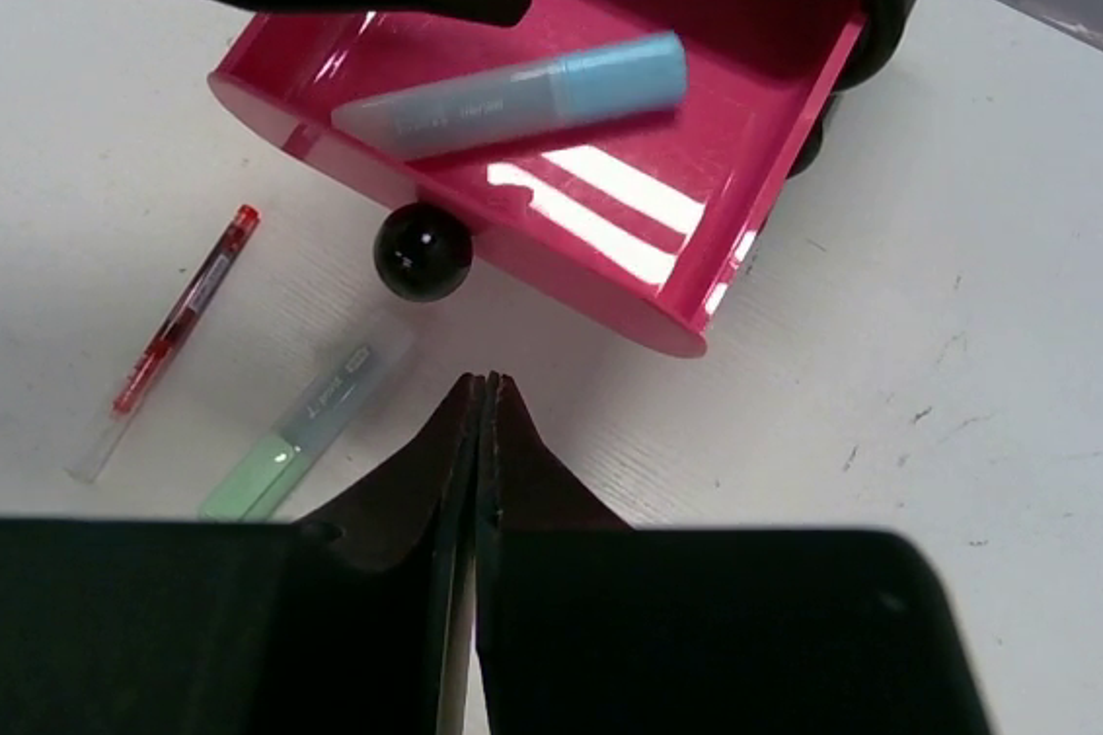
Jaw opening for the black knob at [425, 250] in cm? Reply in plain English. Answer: It's about 3.0 cm across.
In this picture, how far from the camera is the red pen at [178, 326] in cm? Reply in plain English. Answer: The camera is 34.6 cm from the red pen at [178, 326].
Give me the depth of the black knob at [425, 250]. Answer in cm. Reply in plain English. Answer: 23.0 cm.
